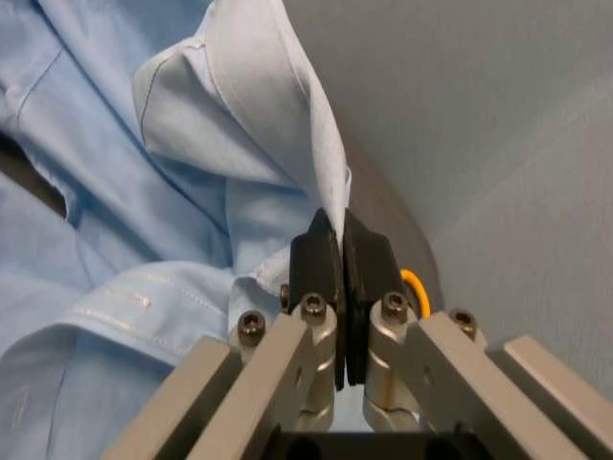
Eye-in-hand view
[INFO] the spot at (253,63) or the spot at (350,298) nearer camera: The spot at (350,298)
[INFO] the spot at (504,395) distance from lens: 6.0 cm
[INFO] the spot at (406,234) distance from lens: 47.4 cm
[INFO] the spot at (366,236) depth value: 11.8 cm
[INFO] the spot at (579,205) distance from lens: 36.8 cm
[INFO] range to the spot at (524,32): 39.0 cm
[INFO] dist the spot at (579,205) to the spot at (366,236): 39.6 cm
